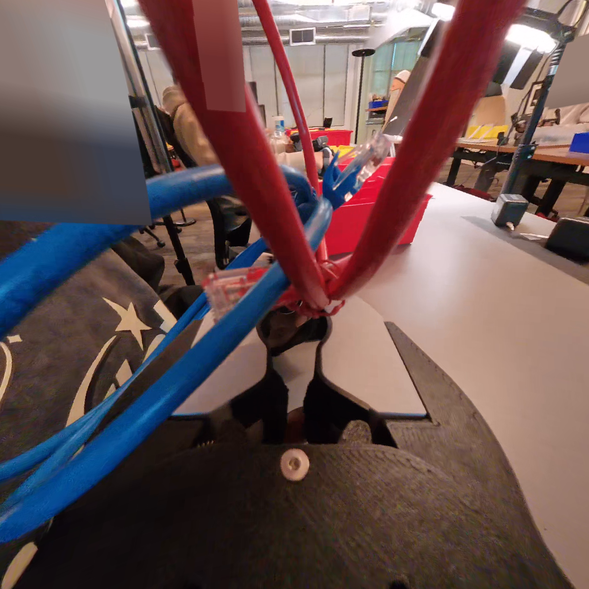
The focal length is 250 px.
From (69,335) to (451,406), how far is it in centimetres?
24.6

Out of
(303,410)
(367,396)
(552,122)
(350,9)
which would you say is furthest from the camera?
(350,9)

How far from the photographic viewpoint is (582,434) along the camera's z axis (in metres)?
0.22

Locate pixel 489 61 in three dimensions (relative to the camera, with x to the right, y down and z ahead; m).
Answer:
(0.027, -0.033, 0.034)

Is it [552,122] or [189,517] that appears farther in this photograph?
[552,122]

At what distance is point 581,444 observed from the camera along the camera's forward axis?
0.690 feet

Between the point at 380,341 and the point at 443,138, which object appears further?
the point at 380,341

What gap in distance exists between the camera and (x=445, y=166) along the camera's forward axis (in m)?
4.27

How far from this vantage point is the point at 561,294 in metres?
0.38

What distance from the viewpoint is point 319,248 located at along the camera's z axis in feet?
0.39

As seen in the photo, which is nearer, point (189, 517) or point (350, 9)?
point (189, 517)

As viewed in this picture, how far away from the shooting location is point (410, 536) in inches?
1.62

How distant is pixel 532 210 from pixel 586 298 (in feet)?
8.47

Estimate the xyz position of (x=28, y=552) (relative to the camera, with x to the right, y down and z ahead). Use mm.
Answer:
(-140, 136, 130)

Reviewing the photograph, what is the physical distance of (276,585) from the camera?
0.04m

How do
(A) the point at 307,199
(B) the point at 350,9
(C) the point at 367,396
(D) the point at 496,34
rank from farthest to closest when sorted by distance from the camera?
(B) the point at 350,9
(A) the point at 307,199
(C) the point at 367,396
(D) the point at 496,34

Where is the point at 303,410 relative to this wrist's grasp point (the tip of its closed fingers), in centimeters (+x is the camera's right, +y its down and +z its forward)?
(0.9, 12.3, 9.9)

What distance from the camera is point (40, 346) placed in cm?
17.0

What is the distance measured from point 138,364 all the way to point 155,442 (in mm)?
218

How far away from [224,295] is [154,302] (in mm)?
240

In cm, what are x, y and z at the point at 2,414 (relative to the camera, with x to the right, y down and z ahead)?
(-16.4, 6.7, 13.9)

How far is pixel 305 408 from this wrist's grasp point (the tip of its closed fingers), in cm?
15.6

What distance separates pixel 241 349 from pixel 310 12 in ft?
23.42

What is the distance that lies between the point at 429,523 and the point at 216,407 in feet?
0.16

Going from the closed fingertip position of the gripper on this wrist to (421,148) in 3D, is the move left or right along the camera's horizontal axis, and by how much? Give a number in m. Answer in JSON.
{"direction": "right", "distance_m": 0.021}

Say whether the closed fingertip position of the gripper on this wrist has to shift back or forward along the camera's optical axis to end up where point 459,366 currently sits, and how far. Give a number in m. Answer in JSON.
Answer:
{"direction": "forward", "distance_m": 0.134}

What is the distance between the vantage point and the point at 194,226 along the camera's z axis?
9.339 ft
